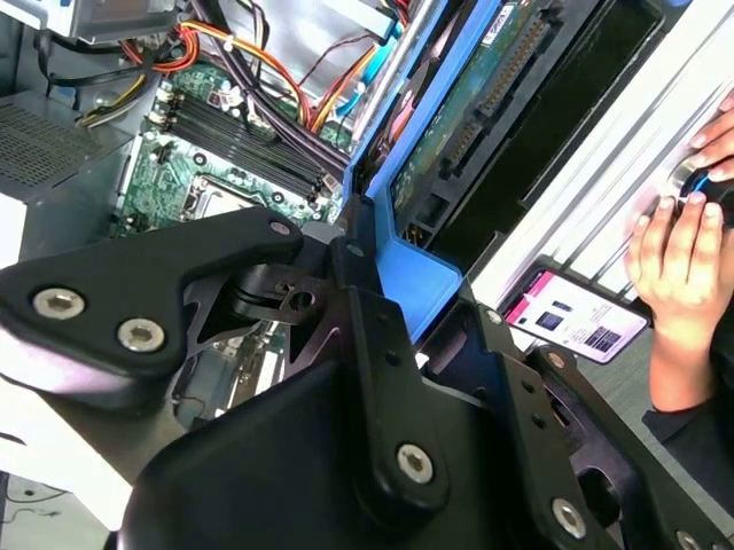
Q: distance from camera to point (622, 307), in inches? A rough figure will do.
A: The camera is 19 inches from point (622, 307).
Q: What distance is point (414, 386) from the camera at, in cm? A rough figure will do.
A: Depth: 8 centimeters.
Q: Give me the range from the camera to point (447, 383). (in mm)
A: I'd say 119 millimeters.
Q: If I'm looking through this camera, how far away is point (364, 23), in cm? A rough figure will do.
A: The camera is 19 centimeters from point (364, 23).
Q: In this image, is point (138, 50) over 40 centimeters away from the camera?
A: no
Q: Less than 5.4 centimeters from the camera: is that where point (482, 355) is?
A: no
